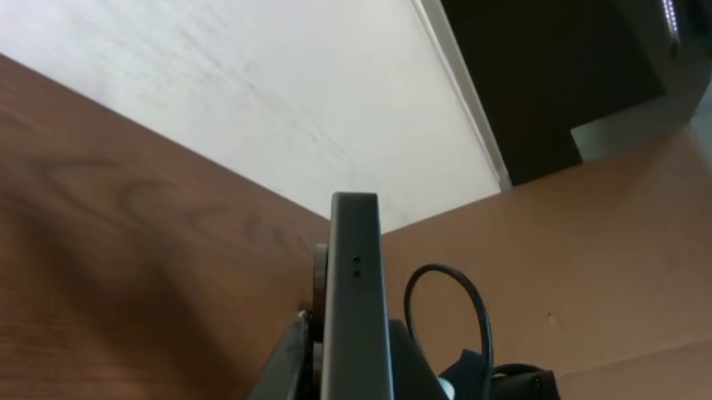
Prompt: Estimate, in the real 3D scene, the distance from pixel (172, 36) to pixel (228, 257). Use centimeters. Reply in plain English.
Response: About 31.5 cm.

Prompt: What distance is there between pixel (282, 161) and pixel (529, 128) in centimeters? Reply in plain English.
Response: Somewhere around 51.5 cm.

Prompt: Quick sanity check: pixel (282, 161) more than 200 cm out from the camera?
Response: no

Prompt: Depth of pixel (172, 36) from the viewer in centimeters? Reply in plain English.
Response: Pixel (172, 36) sits about 48.0 cm away.

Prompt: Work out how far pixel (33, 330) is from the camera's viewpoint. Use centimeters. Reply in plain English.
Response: 39.8 cm from the camera.

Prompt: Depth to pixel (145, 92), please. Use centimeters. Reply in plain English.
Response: I'd estimate 54.8 cm.

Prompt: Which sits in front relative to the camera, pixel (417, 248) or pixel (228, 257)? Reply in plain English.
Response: That would be pixel (228, 257).

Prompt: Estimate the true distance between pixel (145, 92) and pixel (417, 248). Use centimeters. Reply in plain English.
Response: ~81.2 cm

